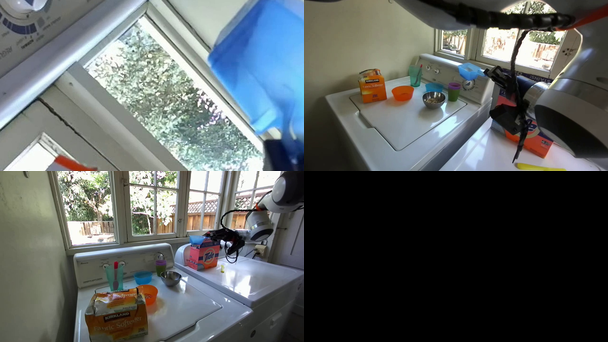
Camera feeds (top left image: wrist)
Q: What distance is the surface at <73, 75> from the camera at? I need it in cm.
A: 76.3
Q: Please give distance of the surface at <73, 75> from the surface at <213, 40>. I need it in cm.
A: 43.0
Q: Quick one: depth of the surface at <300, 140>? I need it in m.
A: 0.146
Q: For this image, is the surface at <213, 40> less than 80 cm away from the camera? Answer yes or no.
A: No
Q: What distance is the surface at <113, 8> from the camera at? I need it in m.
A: 0.554
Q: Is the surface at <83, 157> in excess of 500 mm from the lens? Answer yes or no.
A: Yes
